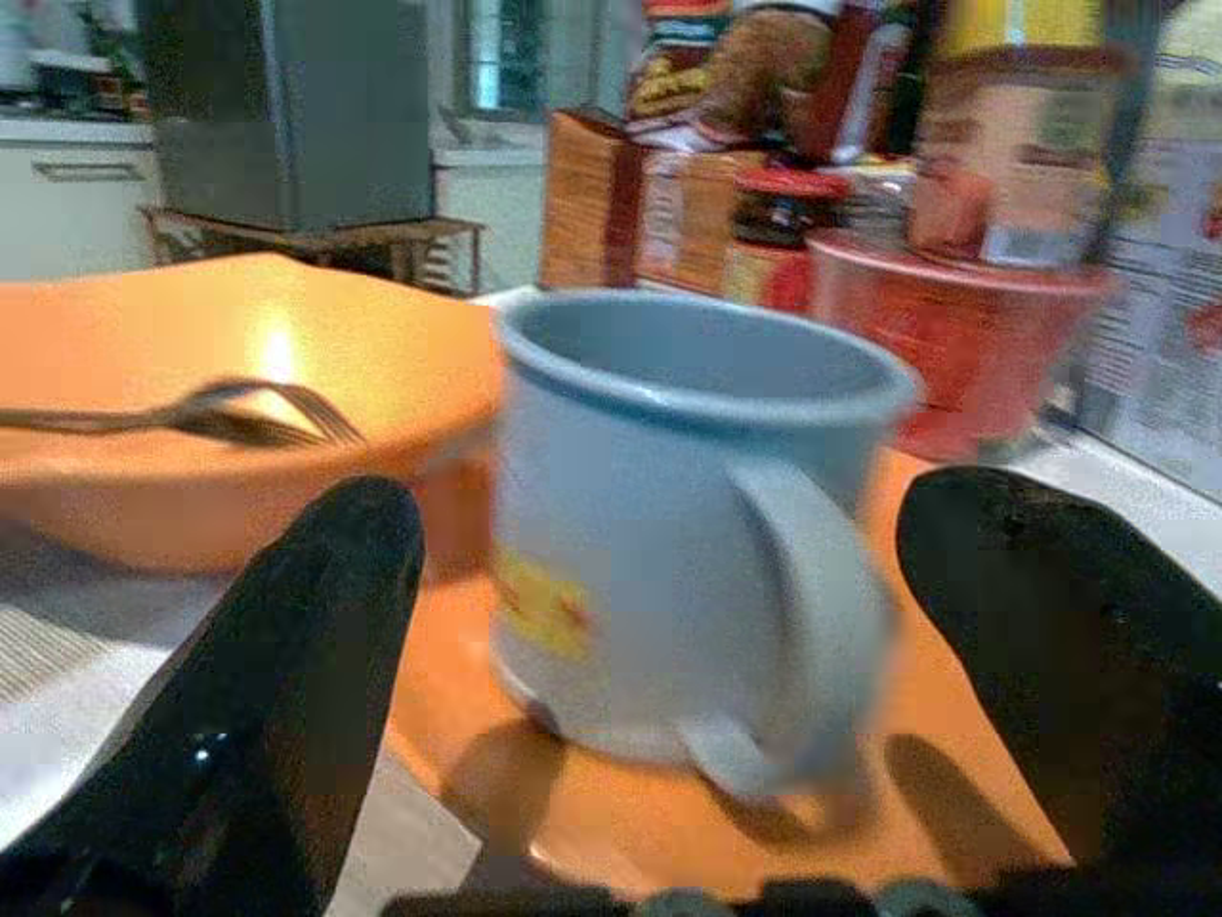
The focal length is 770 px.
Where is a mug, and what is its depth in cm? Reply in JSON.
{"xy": [694, 612], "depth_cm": 13.2}
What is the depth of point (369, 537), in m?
0.084
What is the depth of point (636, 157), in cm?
47.8
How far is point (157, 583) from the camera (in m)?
0.203
